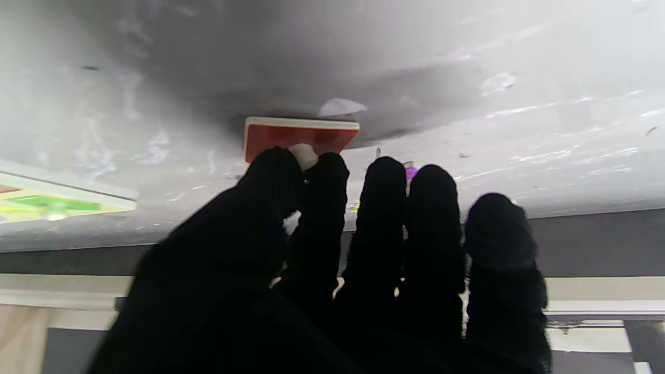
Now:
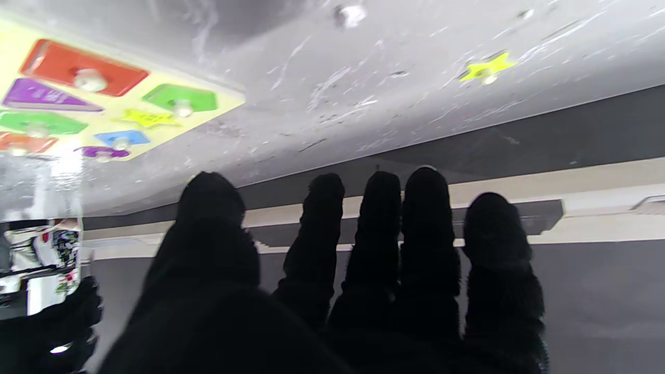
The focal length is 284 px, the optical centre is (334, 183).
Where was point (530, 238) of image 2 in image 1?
hidden
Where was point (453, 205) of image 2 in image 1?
hidden
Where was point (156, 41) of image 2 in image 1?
[36, 173]
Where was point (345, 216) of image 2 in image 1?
hidden
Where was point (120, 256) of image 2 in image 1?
out of view
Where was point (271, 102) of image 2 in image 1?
[165, 207]
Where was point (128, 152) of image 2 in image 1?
out of view
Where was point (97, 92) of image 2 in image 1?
out of view
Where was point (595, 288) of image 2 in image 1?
out of view
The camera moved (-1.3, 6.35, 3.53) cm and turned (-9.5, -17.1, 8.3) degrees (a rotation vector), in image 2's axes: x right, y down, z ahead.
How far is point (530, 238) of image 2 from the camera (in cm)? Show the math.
Match in image 1: hidden, so can't triangulate
Depth ≈ 40.9 cm
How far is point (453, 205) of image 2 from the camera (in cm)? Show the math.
Match in image 1: hidden, so can't triangulate
Depth ≈ 45.7 cm
